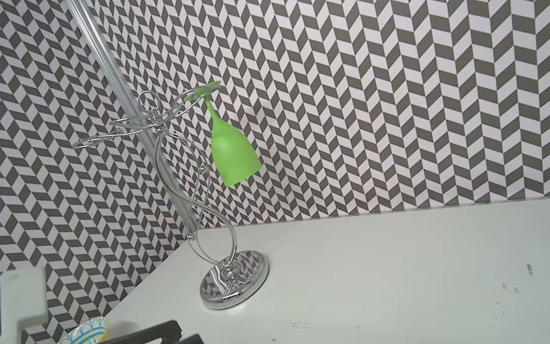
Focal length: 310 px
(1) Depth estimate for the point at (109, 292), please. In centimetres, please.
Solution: 73.8 cm
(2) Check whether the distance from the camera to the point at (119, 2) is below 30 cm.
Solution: no
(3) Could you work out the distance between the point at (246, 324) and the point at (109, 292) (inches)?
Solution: 18.1 in
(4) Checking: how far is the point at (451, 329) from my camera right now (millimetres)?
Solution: 351 mm
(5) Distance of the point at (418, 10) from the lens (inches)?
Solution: 18.5 in
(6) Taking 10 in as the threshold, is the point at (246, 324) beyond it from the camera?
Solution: yes
